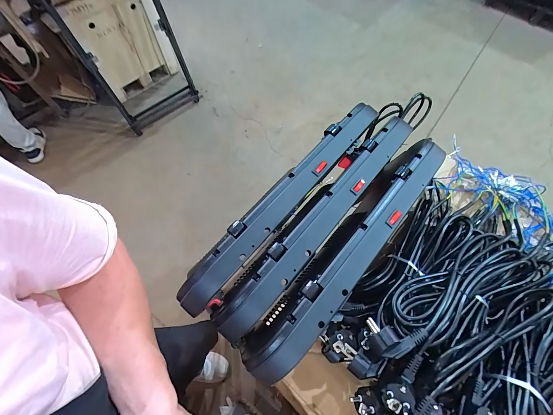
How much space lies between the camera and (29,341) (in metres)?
0.213

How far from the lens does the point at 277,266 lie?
1.164 feet

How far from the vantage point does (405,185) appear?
40.9 centimetres

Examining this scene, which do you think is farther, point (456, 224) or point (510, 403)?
point (456, 224)

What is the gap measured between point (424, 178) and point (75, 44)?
182.4cm

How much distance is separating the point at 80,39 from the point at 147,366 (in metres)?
1.819

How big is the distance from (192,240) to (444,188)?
129.0cm

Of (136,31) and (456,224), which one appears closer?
(456,224)

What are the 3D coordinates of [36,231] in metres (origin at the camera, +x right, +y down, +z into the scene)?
(-0.205, 0.020, 0.228)

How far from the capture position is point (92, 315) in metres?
0.340

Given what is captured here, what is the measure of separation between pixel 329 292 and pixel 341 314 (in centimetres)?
5.8

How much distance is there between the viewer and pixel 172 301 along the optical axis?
4.362 ft

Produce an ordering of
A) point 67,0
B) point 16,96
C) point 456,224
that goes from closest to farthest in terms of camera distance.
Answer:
point 456,224 < point 67,0 < point 16,96

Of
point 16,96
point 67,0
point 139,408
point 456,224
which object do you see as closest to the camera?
point 139,408

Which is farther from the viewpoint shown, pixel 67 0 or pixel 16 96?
pixel 16 96

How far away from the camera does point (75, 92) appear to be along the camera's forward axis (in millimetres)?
1829

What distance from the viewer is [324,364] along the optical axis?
0.416 m

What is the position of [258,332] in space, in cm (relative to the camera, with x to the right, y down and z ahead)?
(-2.5, 16.9, 36.1)

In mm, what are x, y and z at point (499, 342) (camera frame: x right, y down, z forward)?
(296, 179, 355)

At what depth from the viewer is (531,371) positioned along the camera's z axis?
35.5cm

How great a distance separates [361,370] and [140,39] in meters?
2.284

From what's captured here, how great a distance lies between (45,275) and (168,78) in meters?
2.207

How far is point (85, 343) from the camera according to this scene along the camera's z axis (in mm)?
336
